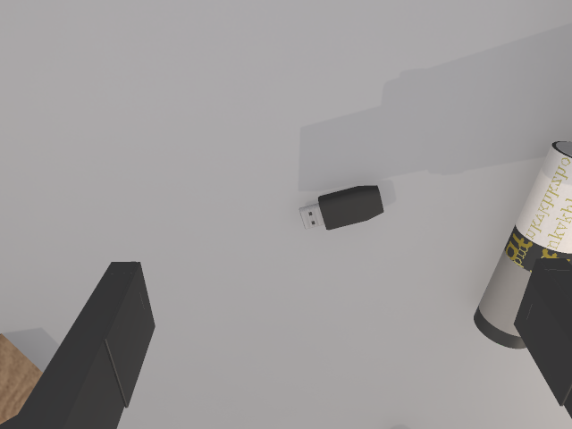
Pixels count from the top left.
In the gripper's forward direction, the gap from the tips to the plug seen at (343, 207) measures 4.6 cm.
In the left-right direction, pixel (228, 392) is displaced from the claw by 3.7 cm left.
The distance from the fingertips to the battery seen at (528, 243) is 7.6 cm.
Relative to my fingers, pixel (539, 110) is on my right.
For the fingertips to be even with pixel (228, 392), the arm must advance 4.8 cm.
